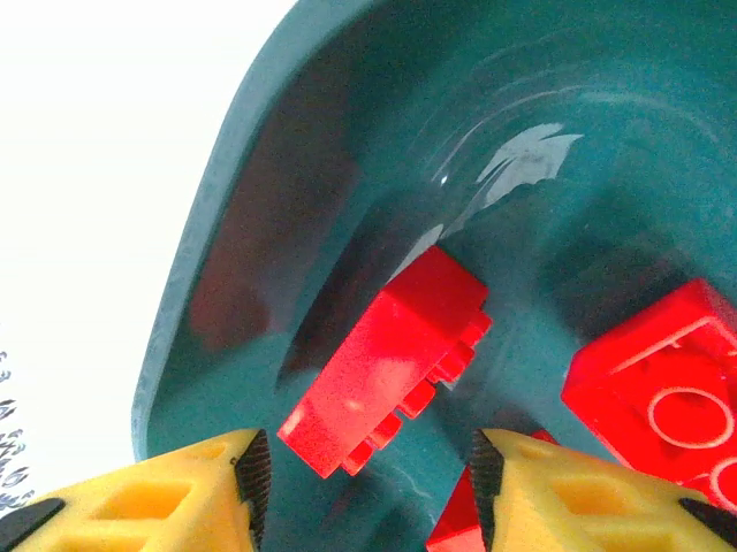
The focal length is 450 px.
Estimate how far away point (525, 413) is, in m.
0.122
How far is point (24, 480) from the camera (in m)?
0.275
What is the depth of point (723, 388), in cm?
7.8
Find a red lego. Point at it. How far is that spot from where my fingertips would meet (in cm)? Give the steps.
Where the fingertips would meet: at (371, 451), depth ≈ 9.3 cm
Red lego: at (416, 334), depth ≈ 9.5 cm
Forward = object depth - fingertip depth = 9.5 - 9.3 = 0.2 cm
Right of the fingertips ≈ 0.9 cm
Down from the fingertips ≈ -2.4 cm
Distance = sqrt(forward^2 + right^2 + down^2) = sqrt(0.2^2 + 0.9^2 + (-2.4)^2) = 2.6 cm
